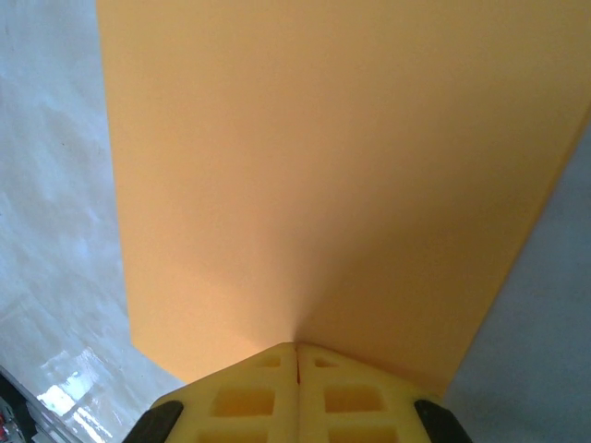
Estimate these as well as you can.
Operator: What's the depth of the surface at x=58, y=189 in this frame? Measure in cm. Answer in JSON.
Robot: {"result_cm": 12.9}
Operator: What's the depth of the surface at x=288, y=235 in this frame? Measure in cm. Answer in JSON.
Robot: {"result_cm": 7.9}
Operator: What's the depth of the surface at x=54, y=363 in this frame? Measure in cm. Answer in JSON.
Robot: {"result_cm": 21.4}
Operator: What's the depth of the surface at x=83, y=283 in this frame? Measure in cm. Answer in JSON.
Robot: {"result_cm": 14.8}
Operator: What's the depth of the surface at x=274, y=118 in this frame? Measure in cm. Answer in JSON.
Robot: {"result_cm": 7.0}
